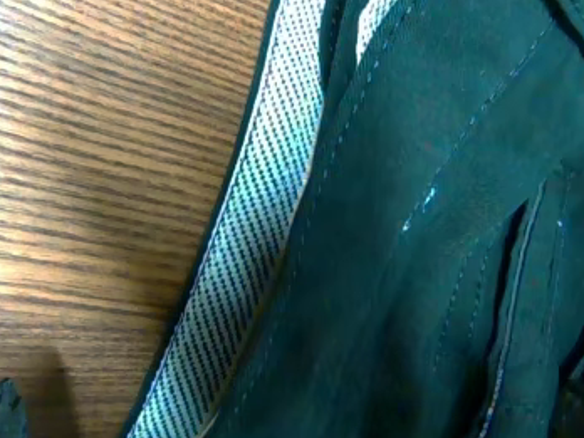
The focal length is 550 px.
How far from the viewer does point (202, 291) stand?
13.2 cm

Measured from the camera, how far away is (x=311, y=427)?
0.476ft

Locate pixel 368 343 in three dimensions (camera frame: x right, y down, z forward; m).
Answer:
(0.021, 0.034, 0.152)

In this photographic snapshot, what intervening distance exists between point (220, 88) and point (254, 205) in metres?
0.029

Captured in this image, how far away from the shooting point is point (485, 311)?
0.176 metres

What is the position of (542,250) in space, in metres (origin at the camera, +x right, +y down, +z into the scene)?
(0.085, 0.011, 0.185)

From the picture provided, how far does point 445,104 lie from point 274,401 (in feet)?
0.296

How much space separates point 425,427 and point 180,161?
114 millimetres

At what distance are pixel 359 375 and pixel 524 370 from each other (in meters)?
0.071

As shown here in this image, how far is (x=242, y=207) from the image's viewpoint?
132 mm

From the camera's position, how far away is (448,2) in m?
0.141

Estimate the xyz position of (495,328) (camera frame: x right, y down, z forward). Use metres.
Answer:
(0.067, 0.036, 0.179)

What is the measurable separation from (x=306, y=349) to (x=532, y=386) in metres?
0.101

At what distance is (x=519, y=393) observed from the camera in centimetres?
18.9

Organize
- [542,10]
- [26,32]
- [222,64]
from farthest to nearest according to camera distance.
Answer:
[542,10] > [222,64] > [26,32]

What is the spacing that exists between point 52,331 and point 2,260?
1.9 cm

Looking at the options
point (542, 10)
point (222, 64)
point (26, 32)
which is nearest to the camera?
point (26, 32)

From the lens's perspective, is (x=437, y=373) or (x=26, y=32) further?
(x=437, y=373)

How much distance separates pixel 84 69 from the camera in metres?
0.109

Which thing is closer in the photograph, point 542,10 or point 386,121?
point 386,121

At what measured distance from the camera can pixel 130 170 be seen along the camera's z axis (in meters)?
0.118

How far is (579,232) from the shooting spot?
19.8 cm

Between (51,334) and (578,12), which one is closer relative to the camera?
(51,334)
